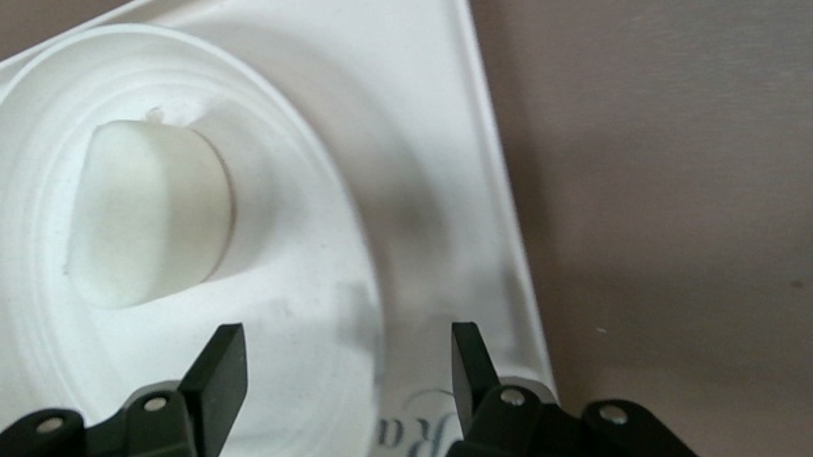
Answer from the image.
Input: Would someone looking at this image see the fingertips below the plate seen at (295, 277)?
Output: yes
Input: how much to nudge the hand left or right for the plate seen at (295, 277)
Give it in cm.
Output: left by 2.0 cm
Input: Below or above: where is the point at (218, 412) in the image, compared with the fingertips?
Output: below
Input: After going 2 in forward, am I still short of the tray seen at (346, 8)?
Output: no
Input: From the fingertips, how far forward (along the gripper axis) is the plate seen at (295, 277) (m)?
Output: roughly 0.027 m
